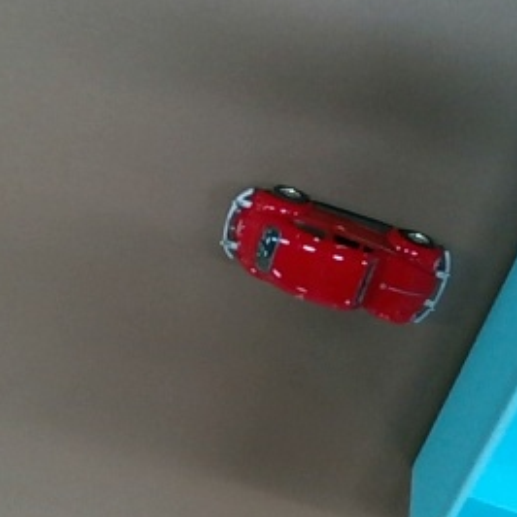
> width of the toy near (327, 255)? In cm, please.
5.0 centimetres, roughly.
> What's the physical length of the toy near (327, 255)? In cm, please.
That's around 11.6 centimetres.
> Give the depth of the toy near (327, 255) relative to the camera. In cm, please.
Close to 36.2 centimetres.
